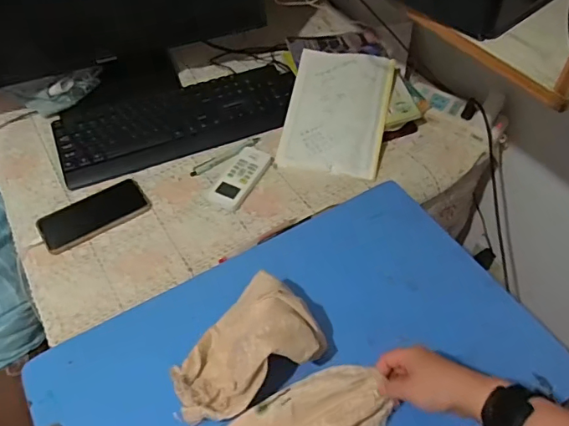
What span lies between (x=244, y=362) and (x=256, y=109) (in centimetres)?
52.2

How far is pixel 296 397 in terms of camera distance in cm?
55.1

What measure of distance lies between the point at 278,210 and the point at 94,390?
1.210 ft

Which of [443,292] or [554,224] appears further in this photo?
[554,224]

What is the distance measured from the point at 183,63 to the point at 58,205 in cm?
41.9

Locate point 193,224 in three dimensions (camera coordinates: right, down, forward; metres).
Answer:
(-0.146, 0.018, 0.799)

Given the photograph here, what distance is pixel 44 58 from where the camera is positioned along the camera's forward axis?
948 mm

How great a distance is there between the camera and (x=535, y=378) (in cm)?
59.3

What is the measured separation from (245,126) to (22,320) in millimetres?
580

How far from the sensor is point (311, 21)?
1.16 metres

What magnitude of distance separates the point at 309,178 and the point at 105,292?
1.208 ft

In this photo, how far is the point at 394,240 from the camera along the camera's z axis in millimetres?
732

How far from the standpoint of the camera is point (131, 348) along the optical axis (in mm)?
672

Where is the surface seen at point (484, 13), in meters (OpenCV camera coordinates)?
(0.214, -0.213, 0.518)

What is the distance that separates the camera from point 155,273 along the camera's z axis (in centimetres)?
73.5

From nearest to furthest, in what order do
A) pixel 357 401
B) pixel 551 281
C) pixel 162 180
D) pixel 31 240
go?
1. pixel 357 401
2. pixel 31 240
3. pixel 162 180
4. pixel 551 281

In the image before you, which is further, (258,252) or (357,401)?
(258,252)

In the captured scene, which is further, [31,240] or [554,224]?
[554,224]

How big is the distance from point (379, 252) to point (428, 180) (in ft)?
0.66

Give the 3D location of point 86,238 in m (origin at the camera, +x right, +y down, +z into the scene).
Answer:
(-0.306, 0.040, 0.773)

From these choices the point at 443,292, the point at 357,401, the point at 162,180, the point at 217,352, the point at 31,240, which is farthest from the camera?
the point at 162,180

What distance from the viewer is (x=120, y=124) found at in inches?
35.46

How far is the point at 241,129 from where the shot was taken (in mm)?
913
